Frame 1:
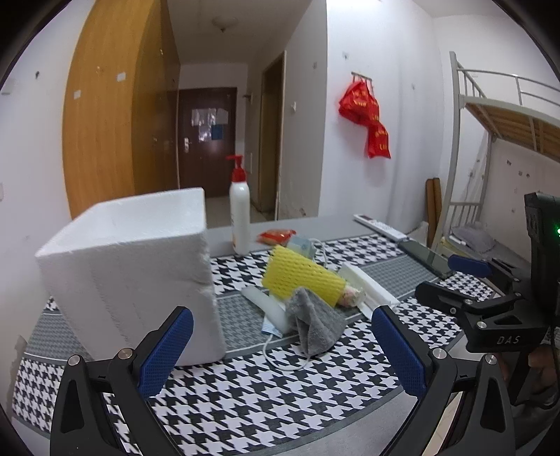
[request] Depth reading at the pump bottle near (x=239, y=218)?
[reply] Approx. 406 mm
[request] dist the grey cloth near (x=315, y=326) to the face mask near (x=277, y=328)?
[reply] Approx. 65 mm
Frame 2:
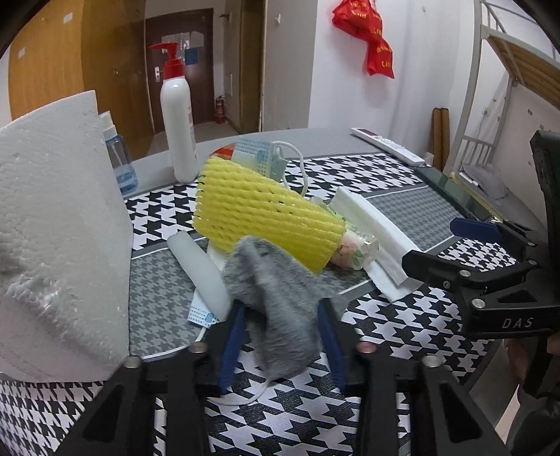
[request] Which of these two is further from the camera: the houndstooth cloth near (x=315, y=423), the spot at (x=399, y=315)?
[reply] The spot at (x=399, y=315)
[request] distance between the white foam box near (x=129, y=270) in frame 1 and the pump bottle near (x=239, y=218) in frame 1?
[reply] Approx. 281 mm
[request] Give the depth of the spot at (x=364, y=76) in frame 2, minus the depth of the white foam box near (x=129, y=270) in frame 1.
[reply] 1031 mm
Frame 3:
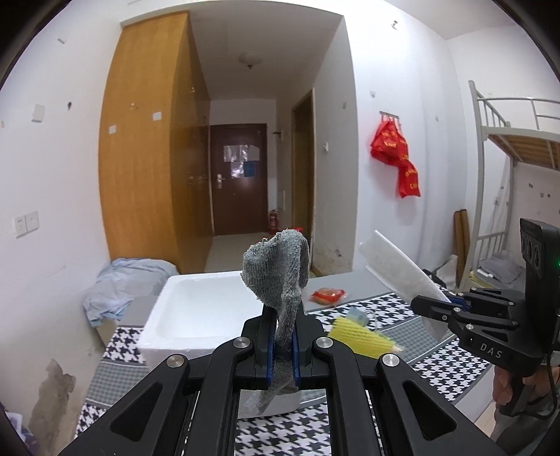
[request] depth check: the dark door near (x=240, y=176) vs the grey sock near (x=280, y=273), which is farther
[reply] The dark door
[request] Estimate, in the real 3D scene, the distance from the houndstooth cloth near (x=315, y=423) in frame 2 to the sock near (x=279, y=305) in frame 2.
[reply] Approx. 79 mm
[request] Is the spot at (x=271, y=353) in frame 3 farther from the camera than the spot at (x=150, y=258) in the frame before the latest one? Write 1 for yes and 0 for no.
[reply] 0
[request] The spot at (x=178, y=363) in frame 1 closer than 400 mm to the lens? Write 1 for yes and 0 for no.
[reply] 1
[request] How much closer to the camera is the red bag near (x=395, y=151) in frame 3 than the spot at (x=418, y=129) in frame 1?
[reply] 297 mm
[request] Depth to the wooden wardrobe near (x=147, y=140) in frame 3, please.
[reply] Approx. 1099 mm
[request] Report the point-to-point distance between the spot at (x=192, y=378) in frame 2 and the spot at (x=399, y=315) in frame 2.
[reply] Approx. 158 mm
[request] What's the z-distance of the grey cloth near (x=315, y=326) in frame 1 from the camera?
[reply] Approx. 221 mm
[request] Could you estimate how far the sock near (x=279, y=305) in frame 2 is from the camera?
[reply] Approx. 110 mm
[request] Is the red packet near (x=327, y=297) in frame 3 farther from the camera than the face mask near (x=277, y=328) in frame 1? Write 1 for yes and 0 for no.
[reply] 1
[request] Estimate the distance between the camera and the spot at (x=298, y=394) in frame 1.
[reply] Approx. 184 mm
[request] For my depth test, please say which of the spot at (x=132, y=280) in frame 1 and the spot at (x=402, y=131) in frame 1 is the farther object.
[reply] The spot at (x=402, y=131) in frame 1
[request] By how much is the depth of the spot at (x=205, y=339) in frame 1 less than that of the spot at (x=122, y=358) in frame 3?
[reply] 108 mm
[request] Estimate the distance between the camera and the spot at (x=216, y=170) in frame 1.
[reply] Approx. 3598 mm
